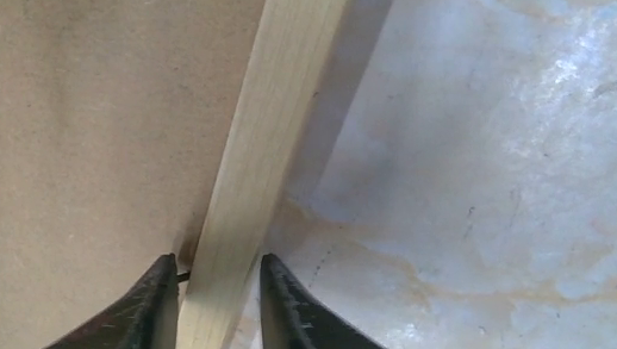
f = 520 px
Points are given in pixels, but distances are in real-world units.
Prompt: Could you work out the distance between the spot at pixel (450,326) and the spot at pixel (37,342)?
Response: approximately 14.9 cm

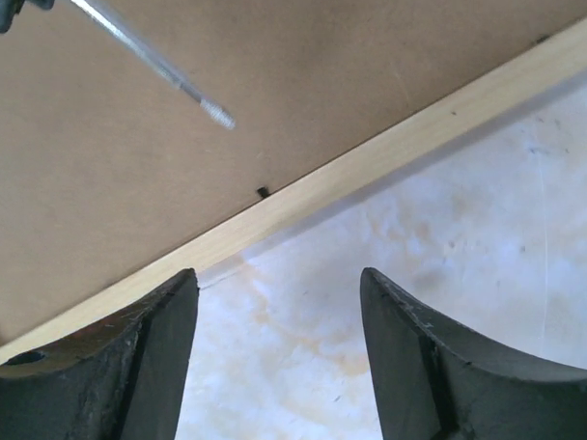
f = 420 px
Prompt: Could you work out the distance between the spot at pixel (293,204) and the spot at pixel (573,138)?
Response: approximately 11.6 cm

